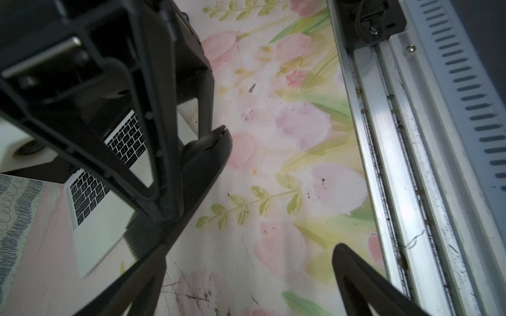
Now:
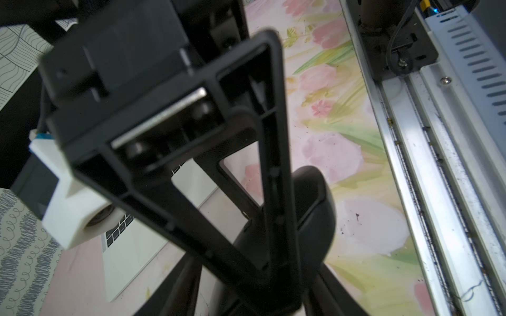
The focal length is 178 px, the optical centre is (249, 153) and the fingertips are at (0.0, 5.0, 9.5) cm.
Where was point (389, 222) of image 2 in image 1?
[351, 185]
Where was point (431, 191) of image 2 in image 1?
[390, 154]
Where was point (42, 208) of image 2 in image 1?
out of view
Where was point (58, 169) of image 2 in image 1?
out of view
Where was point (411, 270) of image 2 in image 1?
[367, 226]
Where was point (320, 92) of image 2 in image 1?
[294, 62]
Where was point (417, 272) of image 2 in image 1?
[371, 228]
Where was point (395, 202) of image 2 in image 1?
[358, 166]
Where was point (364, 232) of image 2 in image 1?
[329, 195]
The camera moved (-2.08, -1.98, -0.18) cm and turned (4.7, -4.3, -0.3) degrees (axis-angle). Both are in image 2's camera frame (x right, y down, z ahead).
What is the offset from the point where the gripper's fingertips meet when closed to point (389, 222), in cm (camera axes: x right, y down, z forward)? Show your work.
Same point in image 1: (351, 185)
Lens distortion: small, but non-square pixels can throw off triangulation
Estimated depth ≈ 19.7 cm
Right of the camera ≈ 15.6 cm
Down from the camera ≈ 7.2 cm
From the fingertips = (right, down, depth) − fingertips = (15.6, 7.2, 19.7) − (0.0, 5.0, 9.5) = (15.6, 2.2, 10.2) cm
Between the fingers? no
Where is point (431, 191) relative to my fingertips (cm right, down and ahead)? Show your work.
Same point in image 1: (390, 154)
Lens distortion: small, but non-square pixels can throw off triangulation
Estimated depth ≈ 19.1 cm
Right of the camera ≈ 19.7 cm
Down from the camera ≈ 3.8 cm
From the fingertips = (right, down, depth) − fingertips = (19.7, 3.8, 19.1) − (0.0, 5.0, 9.5) = (19.7, -1.2, 9.6) cm
Between the fingers? no
